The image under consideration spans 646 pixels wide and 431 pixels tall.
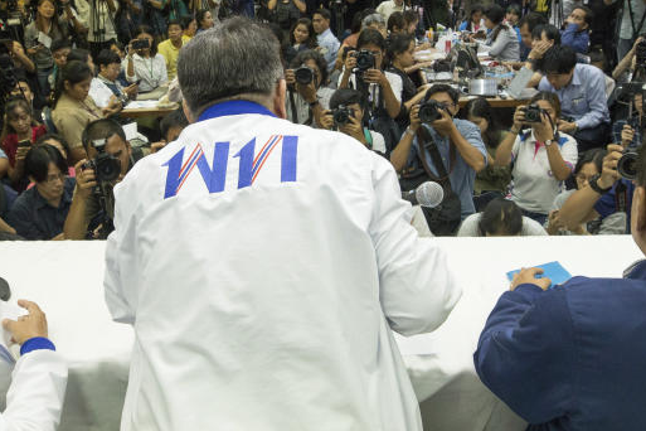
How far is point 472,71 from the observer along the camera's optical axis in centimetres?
496

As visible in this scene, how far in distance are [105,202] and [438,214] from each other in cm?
143

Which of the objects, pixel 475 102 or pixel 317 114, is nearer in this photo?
pixel 317 114

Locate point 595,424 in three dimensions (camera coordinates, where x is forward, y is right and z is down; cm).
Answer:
(96, 39, 30)

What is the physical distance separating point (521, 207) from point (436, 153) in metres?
0.58

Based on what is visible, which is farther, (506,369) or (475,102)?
(475,102)

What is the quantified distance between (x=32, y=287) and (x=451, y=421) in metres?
1.00

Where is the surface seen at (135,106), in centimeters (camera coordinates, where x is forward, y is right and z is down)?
(456, -144, -84)

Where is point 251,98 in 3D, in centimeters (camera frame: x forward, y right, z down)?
(107, -13, -21)

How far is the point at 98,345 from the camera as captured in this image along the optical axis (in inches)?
49.5

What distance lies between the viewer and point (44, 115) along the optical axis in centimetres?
390

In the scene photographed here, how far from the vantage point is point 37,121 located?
396cm

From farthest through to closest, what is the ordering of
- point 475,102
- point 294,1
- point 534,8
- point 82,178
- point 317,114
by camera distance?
point 534,8
point 294,1
point 475,102
point 317,114
point 82,178

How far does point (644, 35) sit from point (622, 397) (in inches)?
151

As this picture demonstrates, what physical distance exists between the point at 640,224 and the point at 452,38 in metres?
5.12

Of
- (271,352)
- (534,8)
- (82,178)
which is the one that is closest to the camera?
(271,352)

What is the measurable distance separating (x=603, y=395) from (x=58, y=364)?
0.88 m

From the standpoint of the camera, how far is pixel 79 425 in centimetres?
130

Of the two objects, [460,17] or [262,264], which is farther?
[460,17]

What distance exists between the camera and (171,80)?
544 cm

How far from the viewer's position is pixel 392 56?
167 inches

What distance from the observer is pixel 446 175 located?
281 centimetres

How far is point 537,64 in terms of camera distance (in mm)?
4685
